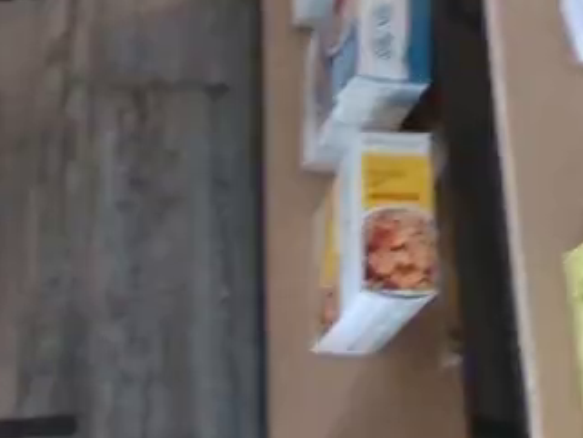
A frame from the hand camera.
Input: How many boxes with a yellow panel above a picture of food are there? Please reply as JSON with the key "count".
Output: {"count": 1}
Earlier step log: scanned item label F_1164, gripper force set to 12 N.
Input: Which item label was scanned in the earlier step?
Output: The item label scanned earlier was F_1164.
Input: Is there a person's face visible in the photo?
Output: No, there is no person's face visible in the photo.
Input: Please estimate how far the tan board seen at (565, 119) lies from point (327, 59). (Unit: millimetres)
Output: 618
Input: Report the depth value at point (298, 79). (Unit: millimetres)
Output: 1102
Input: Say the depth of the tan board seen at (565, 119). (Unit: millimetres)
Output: 373
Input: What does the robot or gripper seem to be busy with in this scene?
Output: It seems to be handling or arranging packaged boxes on a tan shelf-like surface, though the photo doesn't show exactly which.
